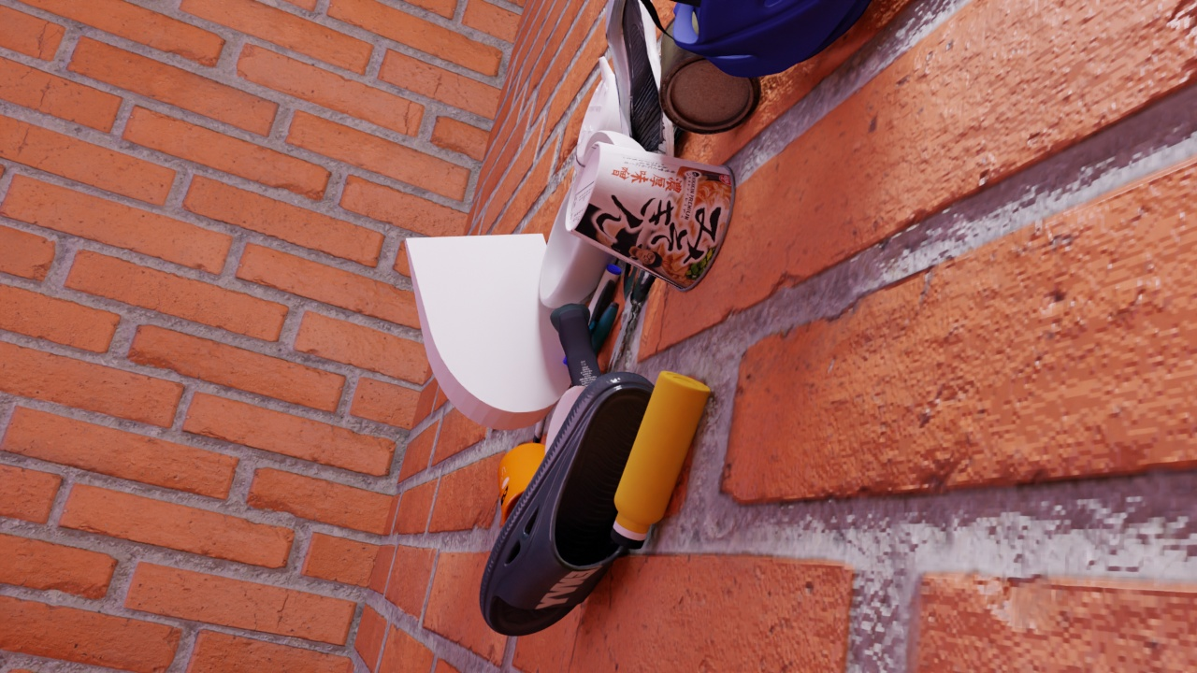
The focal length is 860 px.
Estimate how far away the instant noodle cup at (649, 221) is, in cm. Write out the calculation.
Edge pixels: (569, 193), (725, 234)
Actual size ≈ 14.8 cm
Size in pixels = √((725 − 569)² + (234 − 193)²) = 161 px
Distance = focal length × actual size ÷ size in pixels = 860 × 14.8 ÷ 161 = 79.1 cm
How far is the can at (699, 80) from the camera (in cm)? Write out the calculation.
Edge pixels: (660, 50), (758, 103)
Actual size ≈ 10.0 cm
Size in pixels = √((758 − 660)² + (103 − 50)²) = 111 px
Distance = focal length × actual size ÷ size in pixels = 860 × 10.0 ÷ 111 = 77.5 cm
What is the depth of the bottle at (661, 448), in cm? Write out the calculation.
Edge pixels: (687, 376), (624, 546)
Actual size ≈ 14.7 cm
Size in pixels = √((687 − 624)² + (546 − 376)²) = 181 px
Distance = focal length × actual size ÷ size in pixels = 860 × 14.7 ÷ 181 = 69.8 cm
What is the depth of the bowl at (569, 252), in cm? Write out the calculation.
Edge pixels: (568, 191), (550, 308)
Actual size ≈ 14.8 cm
Size in pixels = √((568 − 550)² + (308 − 191)²) = 118 px
Distance = focal length × actual size ÷ size in pixels = 860 × 14.8 ÷ 118 = 107.9 cm
